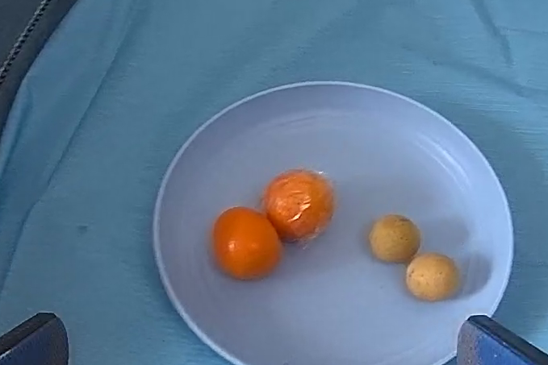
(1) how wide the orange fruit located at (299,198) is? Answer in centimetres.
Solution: I'd put it at 3.7 cm.
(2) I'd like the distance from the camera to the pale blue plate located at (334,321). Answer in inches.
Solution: Estimated at 12.1 in.
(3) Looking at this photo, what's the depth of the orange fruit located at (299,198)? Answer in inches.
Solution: The camera is 12.5 in from the orange fruit located at (299,198).
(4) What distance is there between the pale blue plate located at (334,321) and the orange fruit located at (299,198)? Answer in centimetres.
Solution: Estimated: 6.8 cm.
